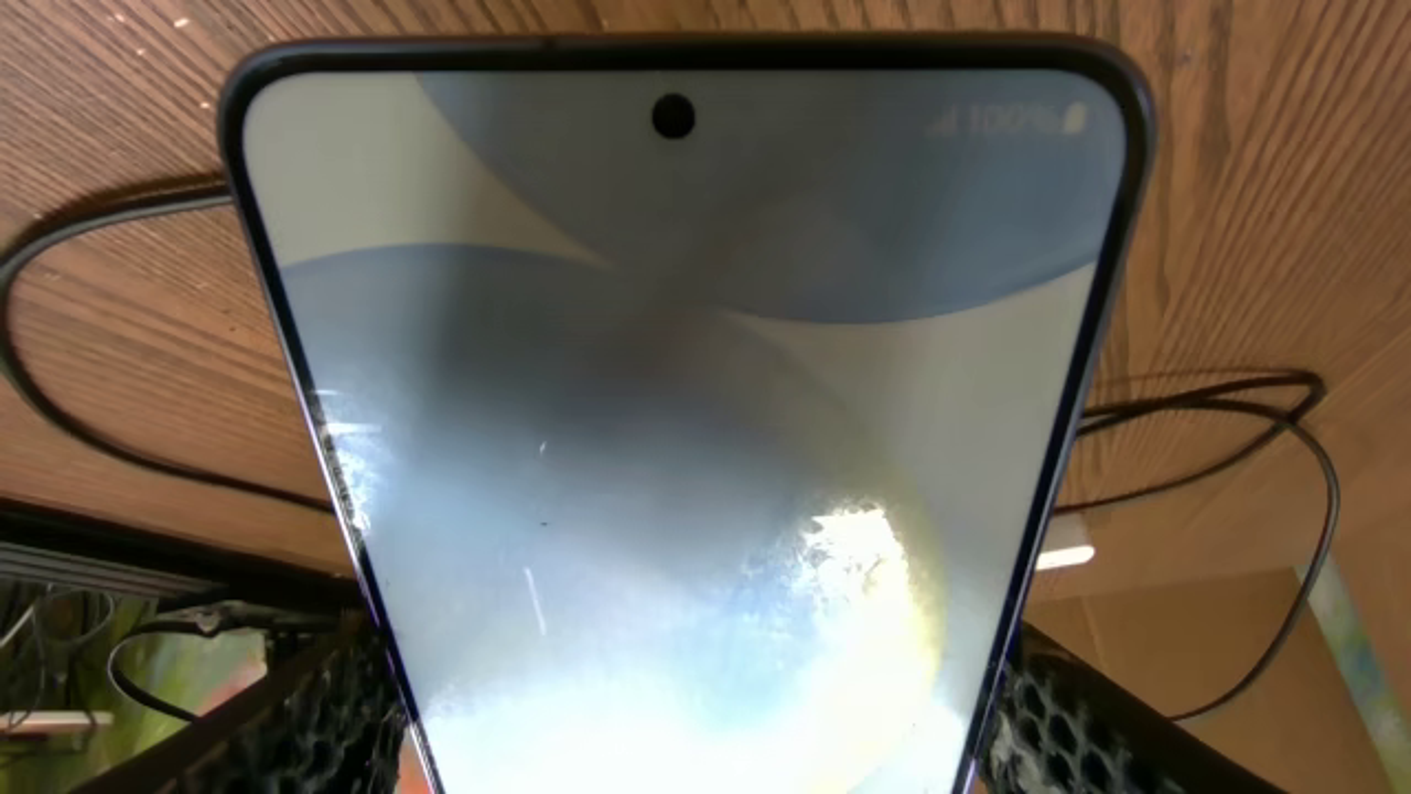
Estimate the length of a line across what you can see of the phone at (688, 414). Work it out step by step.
Real size ~ 7.5 cm
Opposite edges: (307, 414), (1076, 414)
Size in pixels = 1076 - 307 = 769 px
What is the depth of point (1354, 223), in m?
0.22
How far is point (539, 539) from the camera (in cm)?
7.7
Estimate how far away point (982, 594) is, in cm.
7.8
